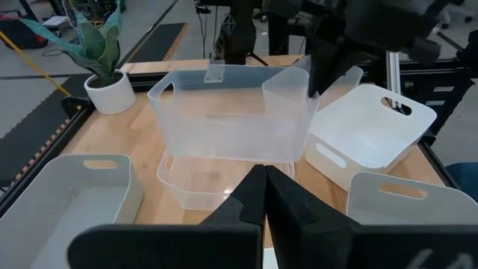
The side-to-side move that centers the gripper on the white basket @ [364, 135] is 23.0 centimeters to the right.
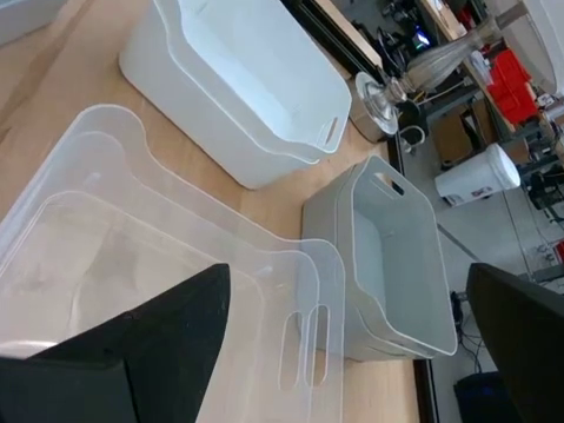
The side-to-side move that centers the gripper on the white basket @ [370, 212] is 6.4 centimeters to the right.
